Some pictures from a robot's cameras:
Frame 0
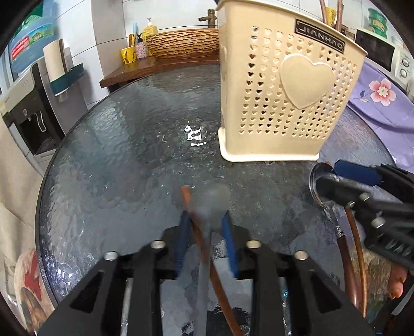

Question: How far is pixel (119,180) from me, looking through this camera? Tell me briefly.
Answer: Approximately 15.9 cm.

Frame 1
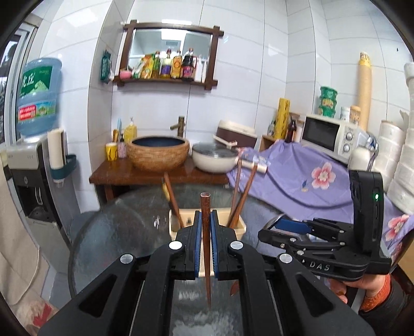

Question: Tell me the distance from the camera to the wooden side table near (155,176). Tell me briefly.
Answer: Looks like 80.6 cm.

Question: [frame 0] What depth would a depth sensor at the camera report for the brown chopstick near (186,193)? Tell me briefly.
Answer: Around 14.9 cm.

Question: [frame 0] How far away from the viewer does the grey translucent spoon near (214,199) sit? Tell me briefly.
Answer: Maybe 14.2 cm.

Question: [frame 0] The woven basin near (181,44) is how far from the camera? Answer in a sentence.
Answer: I'd say 47.5 cm.

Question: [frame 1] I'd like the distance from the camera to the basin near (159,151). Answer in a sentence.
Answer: Its depth is about 77.5 cm.

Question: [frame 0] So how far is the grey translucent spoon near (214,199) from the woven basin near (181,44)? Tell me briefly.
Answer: approx 64.8 cm

